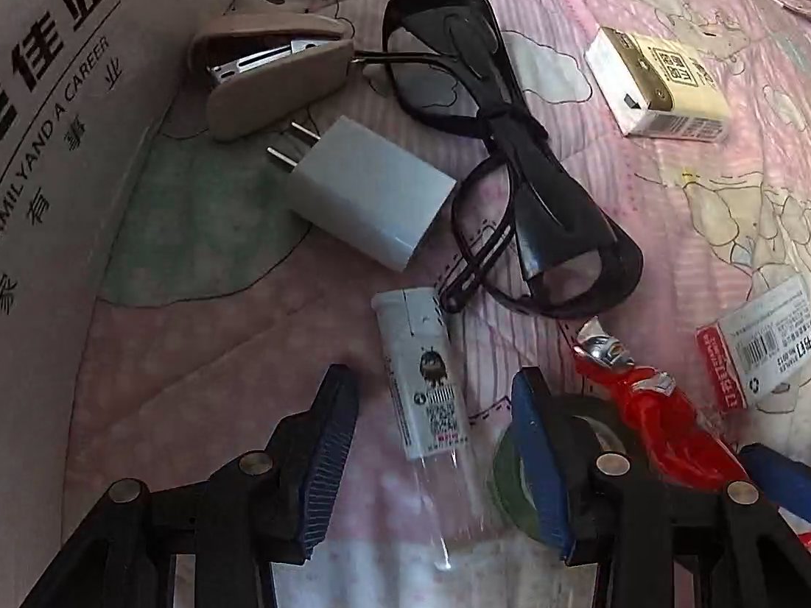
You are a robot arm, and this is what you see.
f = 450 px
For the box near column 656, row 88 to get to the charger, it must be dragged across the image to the left.
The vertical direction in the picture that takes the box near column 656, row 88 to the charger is down.
